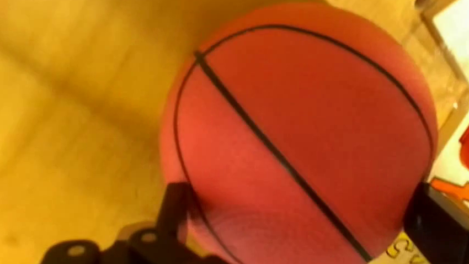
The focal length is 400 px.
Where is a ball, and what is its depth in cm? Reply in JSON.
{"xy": [299, 130], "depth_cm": 13.8}
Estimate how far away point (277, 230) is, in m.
0.145
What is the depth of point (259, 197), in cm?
14.3
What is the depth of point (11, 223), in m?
0.252
